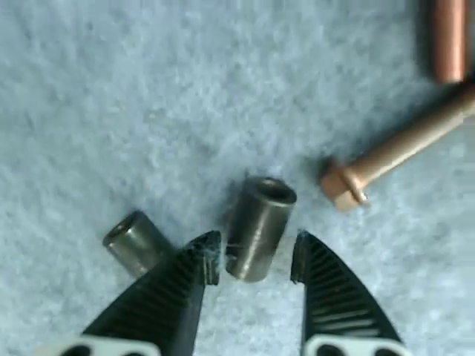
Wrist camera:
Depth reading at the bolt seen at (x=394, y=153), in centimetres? 10.2 centimeters.
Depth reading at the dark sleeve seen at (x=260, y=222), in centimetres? 10.7 centimeters.
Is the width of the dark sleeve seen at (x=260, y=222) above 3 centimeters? No.
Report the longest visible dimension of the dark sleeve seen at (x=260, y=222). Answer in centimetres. 3.7 centimeters.
